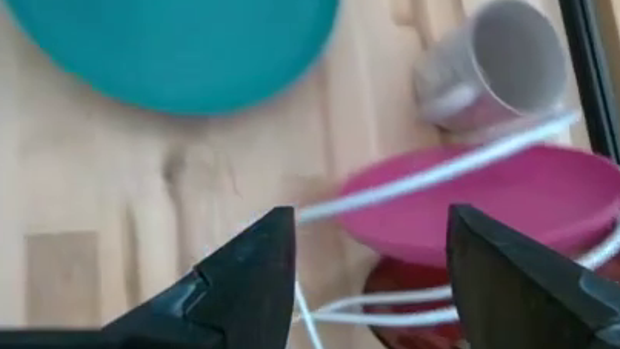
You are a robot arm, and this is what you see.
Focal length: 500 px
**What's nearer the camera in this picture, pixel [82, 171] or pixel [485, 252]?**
pixel [485, 252]

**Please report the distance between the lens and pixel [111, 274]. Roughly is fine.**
about 34 cm

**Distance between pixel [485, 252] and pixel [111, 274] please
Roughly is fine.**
about 31 cm

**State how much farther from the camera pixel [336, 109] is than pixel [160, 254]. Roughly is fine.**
about 7 cm

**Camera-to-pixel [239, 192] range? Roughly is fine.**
about 38 cm

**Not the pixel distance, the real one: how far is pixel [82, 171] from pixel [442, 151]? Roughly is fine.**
about 28 cm

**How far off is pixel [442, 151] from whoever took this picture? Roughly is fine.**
about 41 cm

